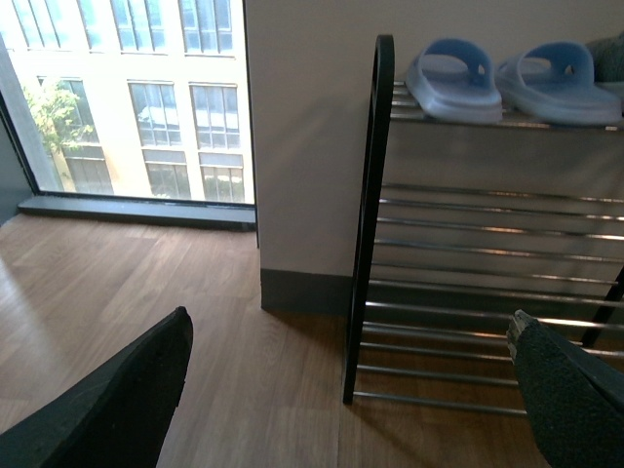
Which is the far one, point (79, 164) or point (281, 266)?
point (79, 164)
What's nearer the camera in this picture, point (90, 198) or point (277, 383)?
point (277, 383)
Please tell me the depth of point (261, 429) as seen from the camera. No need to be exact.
approx. 0.61 metres
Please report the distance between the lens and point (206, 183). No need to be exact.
approx. 1.26 metres
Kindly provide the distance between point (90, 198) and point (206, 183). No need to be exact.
approx. 0.40 metres
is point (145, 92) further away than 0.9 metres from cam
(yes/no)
yes
